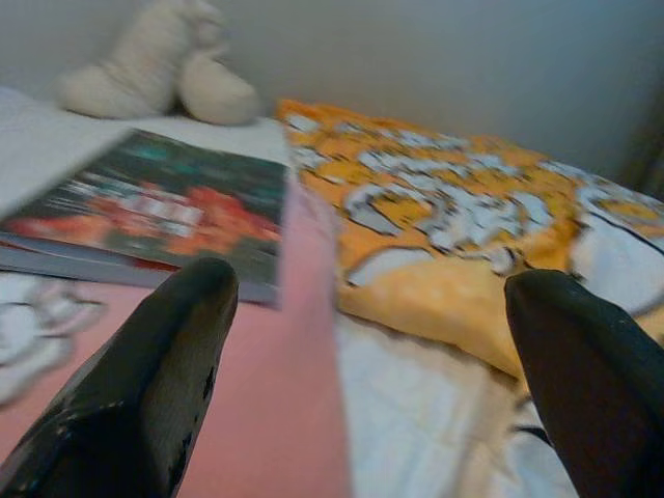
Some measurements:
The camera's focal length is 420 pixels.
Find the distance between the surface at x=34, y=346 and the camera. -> approx. 18.1cm
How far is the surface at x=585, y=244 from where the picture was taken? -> approx. 35.2cm
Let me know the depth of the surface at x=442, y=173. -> approx. 87.0cm
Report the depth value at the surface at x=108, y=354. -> approx. 6.3cm
